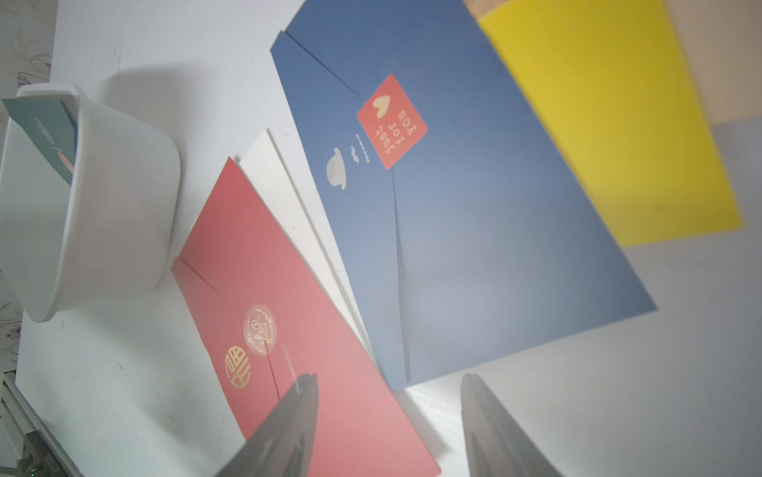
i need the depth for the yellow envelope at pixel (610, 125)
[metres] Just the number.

0.091

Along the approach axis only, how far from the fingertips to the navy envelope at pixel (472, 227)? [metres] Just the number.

0.040

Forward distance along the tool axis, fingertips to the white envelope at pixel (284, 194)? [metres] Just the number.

0.105

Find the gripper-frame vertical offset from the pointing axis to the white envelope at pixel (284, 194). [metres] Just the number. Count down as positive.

-0.033

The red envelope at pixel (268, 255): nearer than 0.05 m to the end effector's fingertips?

No

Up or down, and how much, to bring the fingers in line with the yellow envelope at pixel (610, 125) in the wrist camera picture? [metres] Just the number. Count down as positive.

-0.079

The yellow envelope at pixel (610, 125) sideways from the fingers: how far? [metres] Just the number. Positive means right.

0.077

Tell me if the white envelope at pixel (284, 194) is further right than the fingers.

No

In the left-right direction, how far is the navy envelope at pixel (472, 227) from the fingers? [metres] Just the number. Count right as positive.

0.037

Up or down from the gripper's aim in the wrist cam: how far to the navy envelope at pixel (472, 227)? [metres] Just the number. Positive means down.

-0.041

